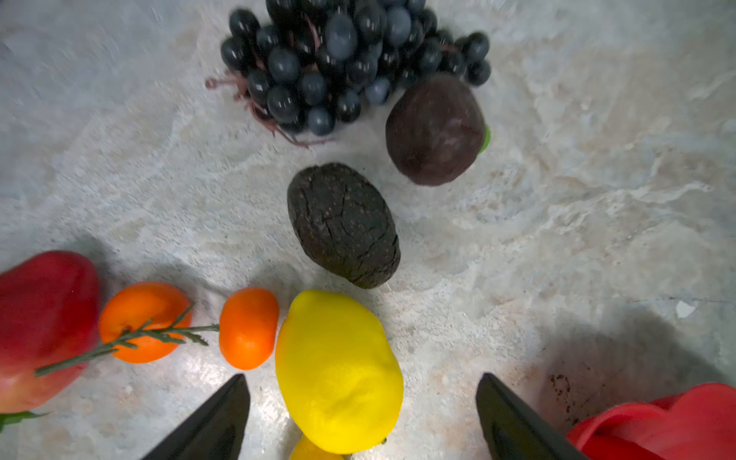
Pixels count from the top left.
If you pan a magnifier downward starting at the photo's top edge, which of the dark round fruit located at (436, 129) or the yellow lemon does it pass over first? the dark round fruit
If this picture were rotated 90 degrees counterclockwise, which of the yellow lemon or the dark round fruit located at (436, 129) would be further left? the dark round fruit
